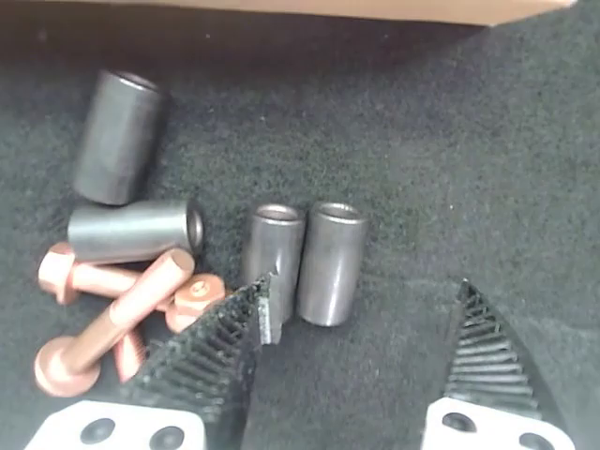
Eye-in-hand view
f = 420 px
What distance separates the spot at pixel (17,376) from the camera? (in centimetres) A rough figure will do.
around 16 centimetres
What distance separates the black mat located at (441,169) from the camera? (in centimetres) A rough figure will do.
around 13 centimetres
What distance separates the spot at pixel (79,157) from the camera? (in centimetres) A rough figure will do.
around 13 centimetres
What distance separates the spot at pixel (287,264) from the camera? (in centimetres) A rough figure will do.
around 13 centimetres
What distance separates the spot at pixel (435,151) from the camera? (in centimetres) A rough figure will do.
around 13 centimetres
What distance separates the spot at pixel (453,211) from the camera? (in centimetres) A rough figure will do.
around 14 centimetres
